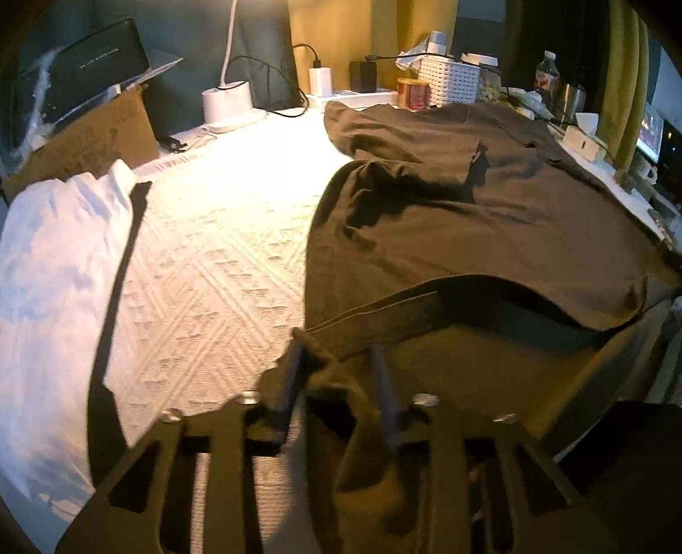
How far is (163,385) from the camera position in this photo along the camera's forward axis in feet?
0.367

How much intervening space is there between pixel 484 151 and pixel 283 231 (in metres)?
0.258

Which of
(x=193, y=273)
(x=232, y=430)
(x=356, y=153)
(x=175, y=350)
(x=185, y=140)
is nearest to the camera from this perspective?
(x=232, y=430)

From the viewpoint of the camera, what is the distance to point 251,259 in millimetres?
171

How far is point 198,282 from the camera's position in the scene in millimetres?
158

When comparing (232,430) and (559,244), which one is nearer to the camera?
(232,430)

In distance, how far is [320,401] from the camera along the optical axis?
0.361 ft

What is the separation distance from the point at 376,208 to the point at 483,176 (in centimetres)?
13.8

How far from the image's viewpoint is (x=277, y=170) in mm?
250

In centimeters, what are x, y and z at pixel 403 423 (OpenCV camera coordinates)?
(1.9, 4.4, 6.8)

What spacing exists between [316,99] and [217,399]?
460mm

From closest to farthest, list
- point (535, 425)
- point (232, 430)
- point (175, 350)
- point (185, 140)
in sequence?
point (232, 430) < point (535, 425) < point (175, 350) < point (185, 140)

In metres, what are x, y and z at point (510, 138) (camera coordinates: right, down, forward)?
(0.284, -0.234, 0.331)

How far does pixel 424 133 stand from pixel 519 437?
12.30 inches

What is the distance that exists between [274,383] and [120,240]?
20.3 cm

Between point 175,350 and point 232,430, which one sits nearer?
point 232,430

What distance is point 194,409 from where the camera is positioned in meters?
0.106

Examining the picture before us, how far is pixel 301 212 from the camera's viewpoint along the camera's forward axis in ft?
0.664

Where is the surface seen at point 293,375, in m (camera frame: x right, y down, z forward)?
(-0.017, 0.035, 0.089)

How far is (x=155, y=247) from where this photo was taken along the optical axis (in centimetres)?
18.0

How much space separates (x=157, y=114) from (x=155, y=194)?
26.5 centimetres

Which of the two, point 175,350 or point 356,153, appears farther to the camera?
point 356,153

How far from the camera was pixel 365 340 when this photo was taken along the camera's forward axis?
0.127 meters
